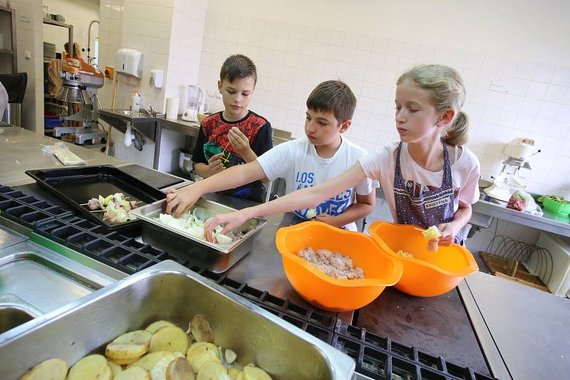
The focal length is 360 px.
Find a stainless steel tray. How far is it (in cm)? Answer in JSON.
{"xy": [194, 243], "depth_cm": 99.1}
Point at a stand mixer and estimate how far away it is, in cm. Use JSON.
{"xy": [82, 95], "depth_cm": 341.9}
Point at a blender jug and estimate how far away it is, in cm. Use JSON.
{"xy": [194, 103], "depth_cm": 381.0}
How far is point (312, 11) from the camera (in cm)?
345.4
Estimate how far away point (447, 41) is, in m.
3.217
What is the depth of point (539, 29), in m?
3.038
